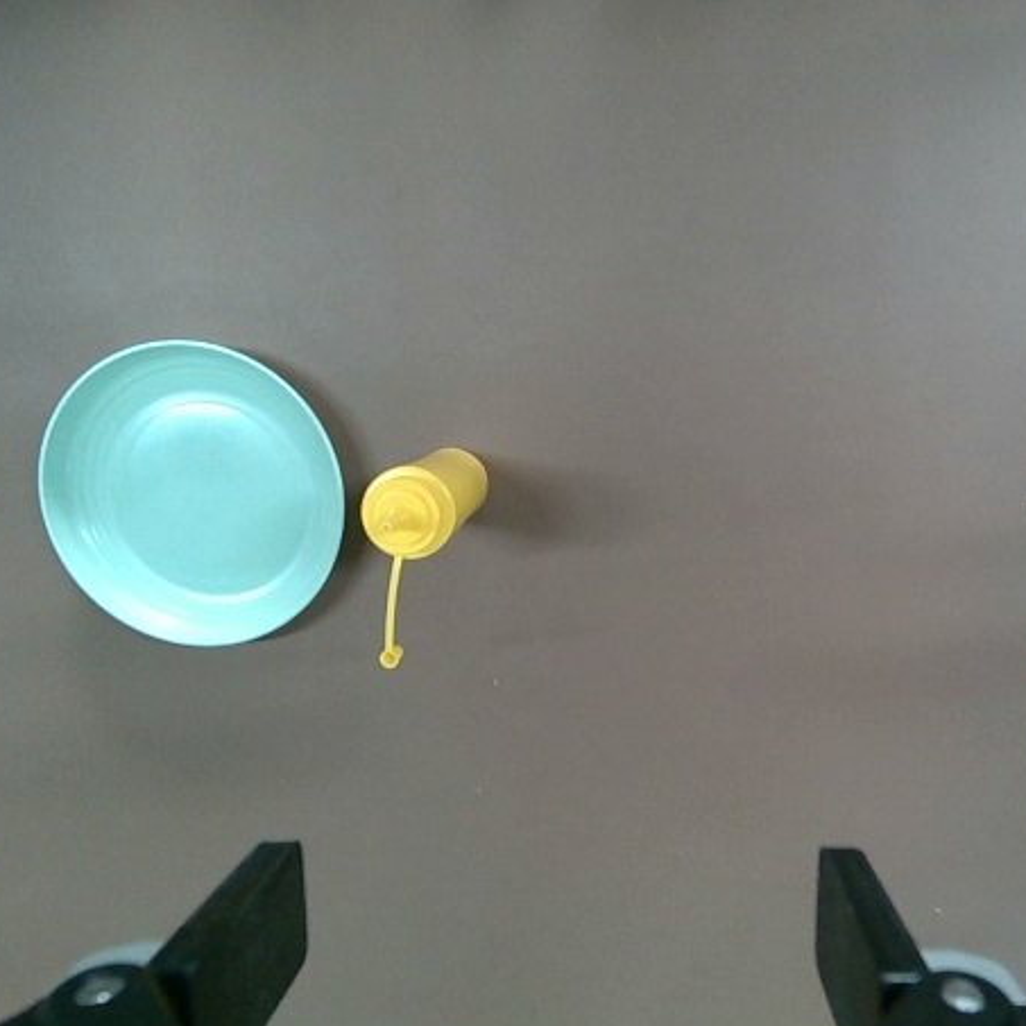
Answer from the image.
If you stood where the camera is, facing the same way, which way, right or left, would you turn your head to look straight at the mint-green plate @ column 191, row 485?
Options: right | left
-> left
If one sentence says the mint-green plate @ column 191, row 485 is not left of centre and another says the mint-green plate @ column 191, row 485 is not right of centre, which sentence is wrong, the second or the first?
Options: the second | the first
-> the first
